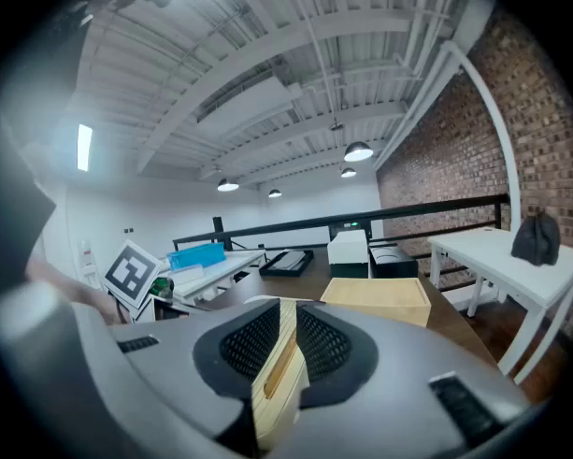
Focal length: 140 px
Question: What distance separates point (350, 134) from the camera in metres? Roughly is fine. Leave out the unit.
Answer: 3.1

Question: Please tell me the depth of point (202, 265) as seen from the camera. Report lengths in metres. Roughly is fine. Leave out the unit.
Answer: 1.0

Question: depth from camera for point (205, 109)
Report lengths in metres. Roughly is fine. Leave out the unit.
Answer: 1.7

